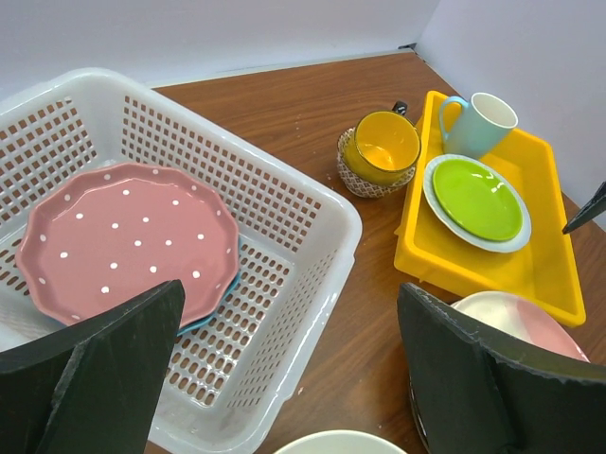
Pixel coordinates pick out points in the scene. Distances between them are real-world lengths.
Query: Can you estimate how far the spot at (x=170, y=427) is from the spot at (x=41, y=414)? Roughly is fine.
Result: 19 cm
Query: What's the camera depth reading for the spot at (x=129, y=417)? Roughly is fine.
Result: 10 cm
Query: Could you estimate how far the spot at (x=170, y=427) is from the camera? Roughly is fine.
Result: 23 cm
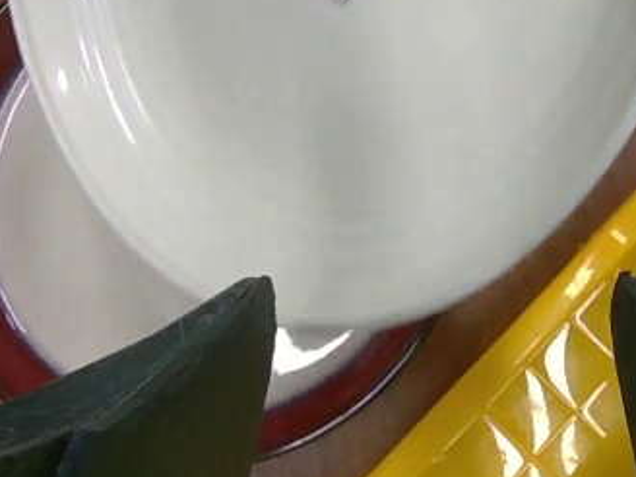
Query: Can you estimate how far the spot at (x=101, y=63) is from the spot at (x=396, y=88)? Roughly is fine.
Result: 9 cm
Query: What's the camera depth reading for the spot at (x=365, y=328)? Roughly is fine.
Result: 17 cm
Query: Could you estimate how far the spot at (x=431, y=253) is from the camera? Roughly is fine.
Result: 16 cm
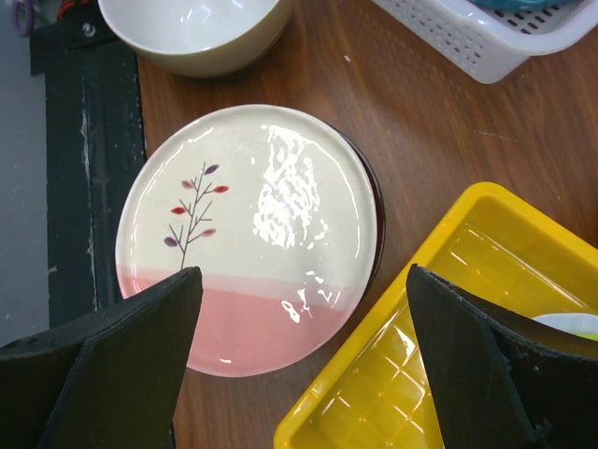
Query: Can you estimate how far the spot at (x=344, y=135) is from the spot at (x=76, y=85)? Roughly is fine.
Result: 31 cm
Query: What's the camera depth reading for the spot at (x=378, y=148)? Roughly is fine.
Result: 35 cm
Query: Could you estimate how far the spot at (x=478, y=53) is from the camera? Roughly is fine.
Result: 30 cm
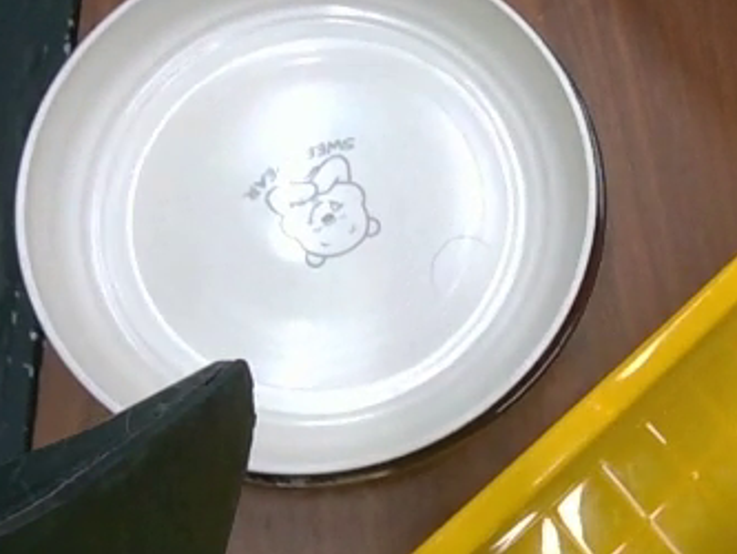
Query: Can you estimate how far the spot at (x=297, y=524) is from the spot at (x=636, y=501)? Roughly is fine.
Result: 13 cm
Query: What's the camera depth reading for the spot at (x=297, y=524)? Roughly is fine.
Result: 32 cm
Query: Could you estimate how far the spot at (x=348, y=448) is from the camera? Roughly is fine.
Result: 29 cm
